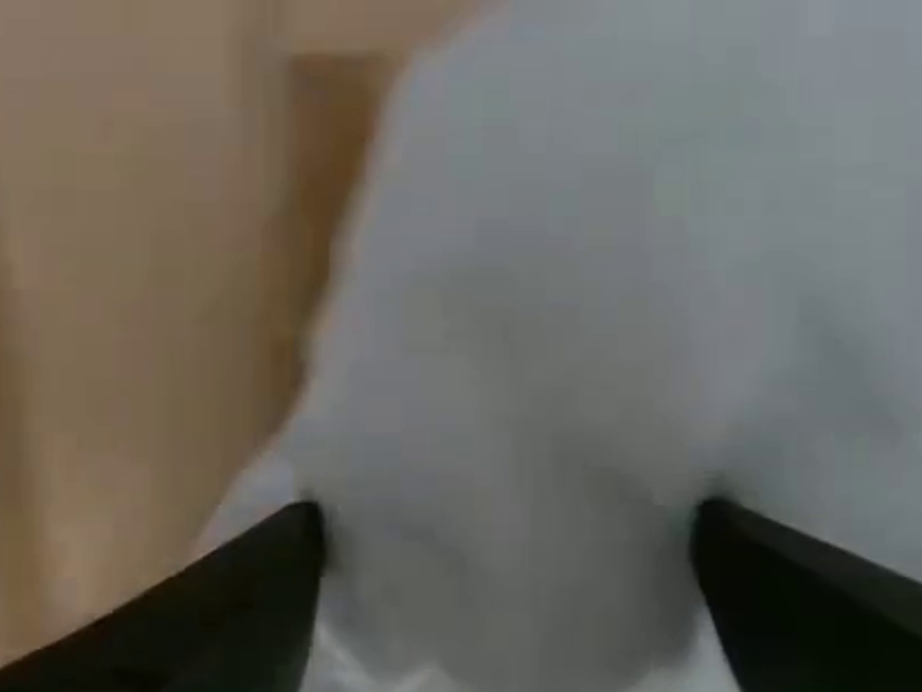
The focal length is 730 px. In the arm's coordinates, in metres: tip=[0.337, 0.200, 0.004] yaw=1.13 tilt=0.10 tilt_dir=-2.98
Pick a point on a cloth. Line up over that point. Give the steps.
Cloth: pixel (618, 271)
Spot straight below the gripper: (510, 532)
Offset right in the image ≈ 0.014 m
Offset up in the image ≈ 0.038 m
Image right, in the arm's axes = (cos(yaw), sin(yaw)) = (cos(1.13), sin(1.13)) = (0.427, 0.904)
Image up, in the arm's axes = (-sin(yaw), cos(yaw)) = (-0.904, 0.427)
Move = offset right * image right + offset up * image up = 0.014 * (0.427, 0.904) + 0.038 * (-0.904, 0.427) = (-0.028, 0.029) m
Target = tip + move = (0.337, 0.200) + (-0.028, 0.029) = (0.309, 0.229) m
Distance to move = sqrt((-0.028)^2 + 0.029^2) = 0.040 m
Lined up to begin with (within 0.02 m)? 0.040 >= 0.02, so no
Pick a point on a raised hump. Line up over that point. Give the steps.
Raised hump: pixel (506, 519)
Spot straight below the gripper: (510, 532)
Offset right in the image ≈ -0.001 m
Offset up in the image ≈ 0.002 m
Image right, in the arm's axes = (cos(yaw), sin(yaw)) = (cos(1.13), sin(1.13)) = (0.427, 0.904)
Image up, in the arm's axes = (-sin(yaw), cos(yaw)) = (-0.904, 0.427)
Move = offset right * image right + offset up * image up = -0.001 * (0.427, 0.904) + 0.002 * (-0.904, 0.427) = (-0.002, 0.000) m
Target = tip + move = (0.337, 0.200) + (-0.002, 0.000) = (0.335, 0.200) m
Distance to move = sqrt((-0.002)^2 + 0.000^2) = 0.002 m
Lined up to begin with (within 0.02 m)? 0.002 < 0.02, so yes
